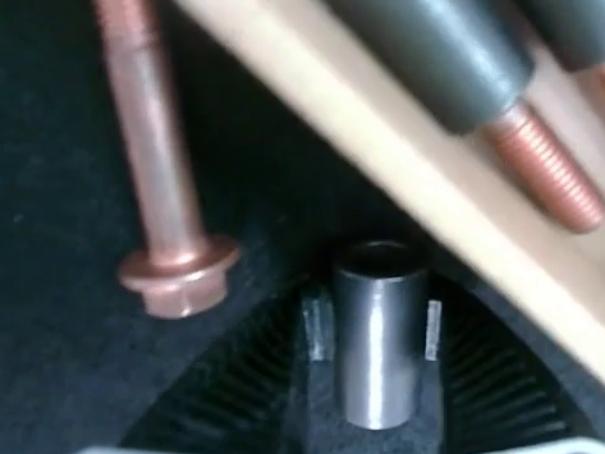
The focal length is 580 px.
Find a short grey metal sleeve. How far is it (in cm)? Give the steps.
Position in the image: (380, 348)
Edge pixels: (382, 240), (389, 428)
Span in the image = √((389 − 382)² + (428 − 240)²) = 188 px
Actual span ≈ 3.7 cm
Distance = focal length × actual span ÷ span in the image = 580 × 3.7 ÷ 188 = 11.4 cm
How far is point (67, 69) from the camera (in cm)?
9.9
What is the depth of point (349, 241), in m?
0.118
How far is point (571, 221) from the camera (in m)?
0.106
